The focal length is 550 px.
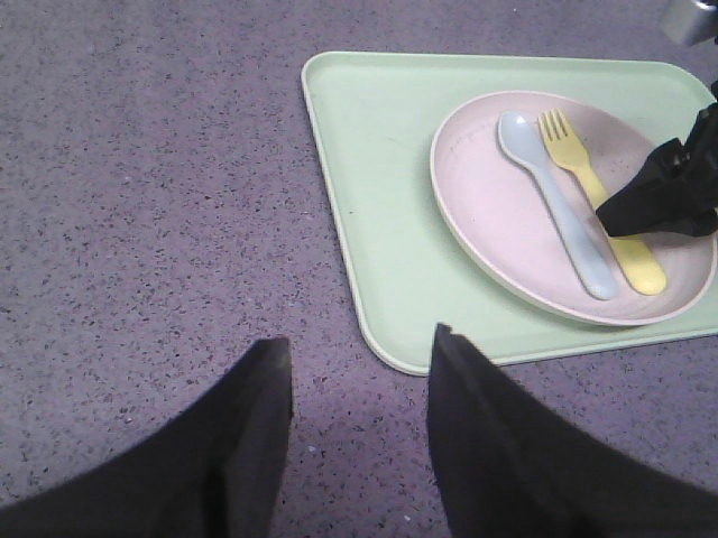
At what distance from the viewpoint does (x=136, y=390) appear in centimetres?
26.6

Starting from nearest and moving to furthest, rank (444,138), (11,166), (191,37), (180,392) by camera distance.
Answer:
(180,392), (11,166), (444,138), (191,37)

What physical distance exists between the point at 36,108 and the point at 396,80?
255 mm

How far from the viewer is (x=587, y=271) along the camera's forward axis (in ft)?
1.145

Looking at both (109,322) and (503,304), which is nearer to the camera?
(109,322)

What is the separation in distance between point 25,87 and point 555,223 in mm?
363

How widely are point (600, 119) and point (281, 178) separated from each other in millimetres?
250

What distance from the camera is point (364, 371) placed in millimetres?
295

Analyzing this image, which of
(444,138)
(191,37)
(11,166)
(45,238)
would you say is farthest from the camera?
(191,37)

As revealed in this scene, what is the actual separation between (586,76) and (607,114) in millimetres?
94

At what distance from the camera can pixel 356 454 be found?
0.885ft

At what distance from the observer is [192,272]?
30.9 centimetres

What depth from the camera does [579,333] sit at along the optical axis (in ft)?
1.092

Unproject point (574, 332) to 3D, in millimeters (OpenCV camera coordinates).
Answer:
(129, 53, 332)

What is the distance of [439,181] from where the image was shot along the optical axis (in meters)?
0.360

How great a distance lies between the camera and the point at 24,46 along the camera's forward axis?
385 mm

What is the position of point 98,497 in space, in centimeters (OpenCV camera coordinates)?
(-2.9, 2.9, 6.2)

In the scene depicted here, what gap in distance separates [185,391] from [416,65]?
1.028 ft

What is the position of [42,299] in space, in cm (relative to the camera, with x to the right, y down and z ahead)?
(-16.2, 2.8, 28.3)

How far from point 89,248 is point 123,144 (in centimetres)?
8.1

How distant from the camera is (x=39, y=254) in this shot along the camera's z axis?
0.974 feet

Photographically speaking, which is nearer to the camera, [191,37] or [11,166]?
[11,166]

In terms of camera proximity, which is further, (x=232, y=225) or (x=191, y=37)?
(x=191, y=37)
